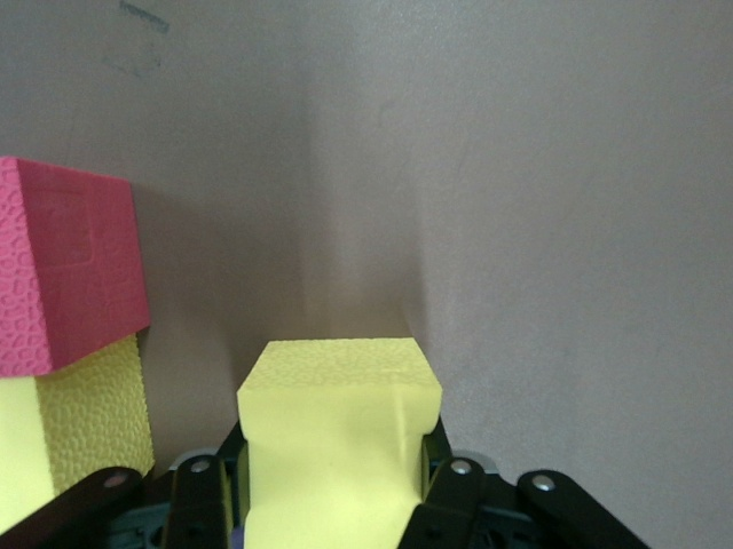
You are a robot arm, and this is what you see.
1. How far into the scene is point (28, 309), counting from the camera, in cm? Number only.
11.9
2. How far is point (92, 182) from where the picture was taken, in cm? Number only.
15.0
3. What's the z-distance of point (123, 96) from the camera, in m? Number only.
0.171
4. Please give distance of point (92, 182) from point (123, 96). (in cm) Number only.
4.4
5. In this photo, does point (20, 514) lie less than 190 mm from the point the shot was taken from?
Yep
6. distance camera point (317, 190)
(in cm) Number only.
17.8
